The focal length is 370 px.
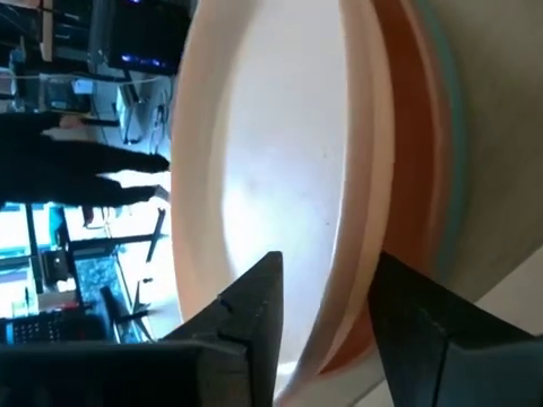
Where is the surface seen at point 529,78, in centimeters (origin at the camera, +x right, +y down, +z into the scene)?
(7.3, -3.5, 9.9)

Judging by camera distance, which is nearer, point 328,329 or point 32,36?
point 328,329

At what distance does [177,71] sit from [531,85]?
9.882ft

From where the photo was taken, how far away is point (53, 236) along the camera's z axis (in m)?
3.361

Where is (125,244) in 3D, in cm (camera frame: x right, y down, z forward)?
(-147.0, 41.6, 376.4)

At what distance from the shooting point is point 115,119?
392.1 cm

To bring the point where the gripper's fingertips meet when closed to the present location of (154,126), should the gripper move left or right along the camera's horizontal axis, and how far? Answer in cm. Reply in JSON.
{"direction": "left", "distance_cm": 104.6}

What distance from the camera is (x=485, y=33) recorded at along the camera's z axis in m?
0.107

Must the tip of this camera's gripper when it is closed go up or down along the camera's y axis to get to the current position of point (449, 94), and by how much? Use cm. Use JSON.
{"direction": "up", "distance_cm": 5.3}

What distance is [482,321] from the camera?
6.3 centimetres

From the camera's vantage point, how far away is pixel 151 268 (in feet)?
12.084

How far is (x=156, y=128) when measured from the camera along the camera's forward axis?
3.245 meters

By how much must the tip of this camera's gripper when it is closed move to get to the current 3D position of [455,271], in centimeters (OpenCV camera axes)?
(4.6, 0.5, 1.2)

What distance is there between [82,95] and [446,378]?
422.0 cm

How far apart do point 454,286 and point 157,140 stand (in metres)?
3.351

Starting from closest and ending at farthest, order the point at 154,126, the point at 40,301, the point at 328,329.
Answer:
the point at 328,329
the point at 40,301
the point at 154,126

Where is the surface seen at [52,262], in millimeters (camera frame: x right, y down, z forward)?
(-1703, 463, 2932)

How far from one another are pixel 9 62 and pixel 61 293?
6.101 feet

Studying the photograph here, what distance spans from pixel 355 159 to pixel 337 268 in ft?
0.081

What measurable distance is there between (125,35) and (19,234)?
7.751 ft

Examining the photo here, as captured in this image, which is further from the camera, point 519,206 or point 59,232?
point 59,232

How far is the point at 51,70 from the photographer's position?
301.1 cm

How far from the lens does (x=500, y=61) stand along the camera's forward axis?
10.4 centimetres

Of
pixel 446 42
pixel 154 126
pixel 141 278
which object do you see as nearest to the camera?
pixel 446 42

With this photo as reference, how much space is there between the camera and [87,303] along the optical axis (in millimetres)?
3017

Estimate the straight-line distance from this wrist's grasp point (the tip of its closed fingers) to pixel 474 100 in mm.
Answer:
70
